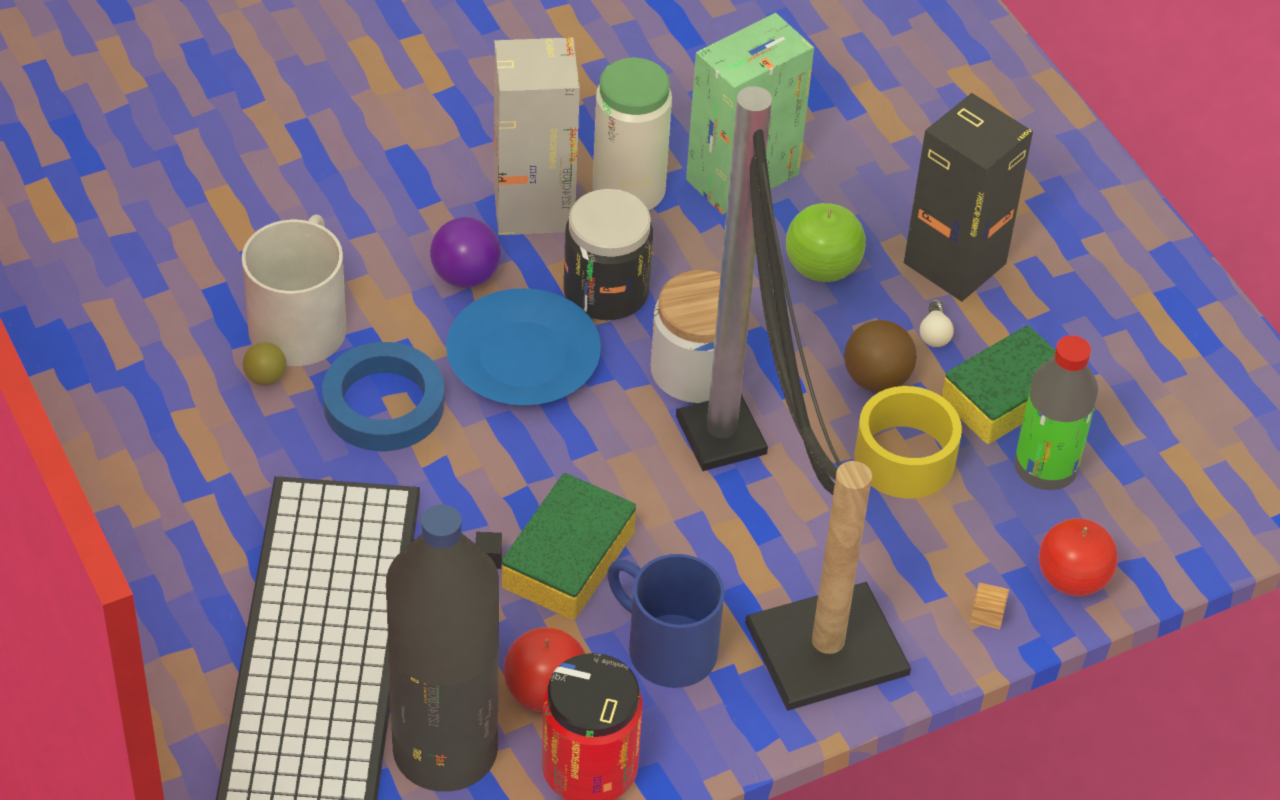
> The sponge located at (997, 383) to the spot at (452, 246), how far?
0.52 m
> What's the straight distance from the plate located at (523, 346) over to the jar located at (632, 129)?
0.23 m
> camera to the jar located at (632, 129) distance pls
2.77 m
